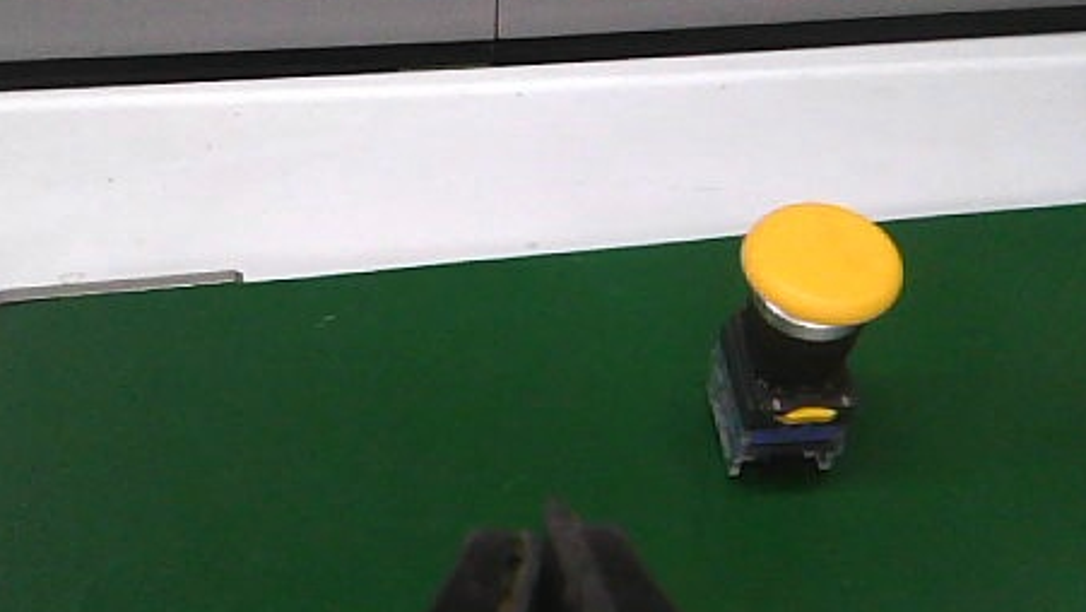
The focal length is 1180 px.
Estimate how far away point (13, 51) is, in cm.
52.5
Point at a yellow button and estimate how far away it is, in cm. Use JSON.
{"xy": [824, 266], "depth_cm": 29.0}
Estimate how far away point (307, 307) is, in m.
0.37
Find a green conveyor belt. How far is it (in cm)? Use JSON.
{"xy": [225, 485], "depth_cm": 32.4}
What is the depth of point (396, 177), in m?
0.51
